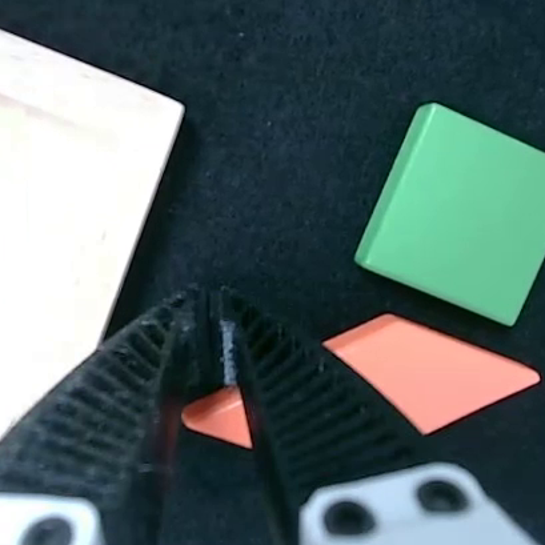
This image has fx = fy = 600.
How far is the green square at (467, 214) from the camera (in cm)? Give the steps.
Actual size ≈ 3.5 cm
Edges: (433, 295), (503, 133)
Size in pixels = √((503 - 433)² + (295 - 133)²) = 176 px
Distance from the camera = focal length · actual size / size in pixels = 600 · 3.5 / 176 = 11.9 cm
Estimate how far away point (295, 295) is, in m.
0.130
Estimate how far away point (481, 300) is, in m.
0.126
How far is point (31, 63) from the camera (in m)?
0.118
